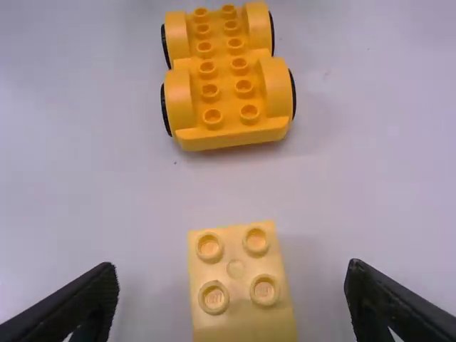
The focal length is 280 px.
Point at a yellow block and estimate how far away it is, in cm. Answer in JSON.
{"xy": [239, 292], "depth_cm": 9.1}
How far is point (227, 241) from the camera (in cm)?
10.1
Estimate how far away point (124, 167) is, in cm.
14.1
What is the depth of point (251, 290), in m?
0.088
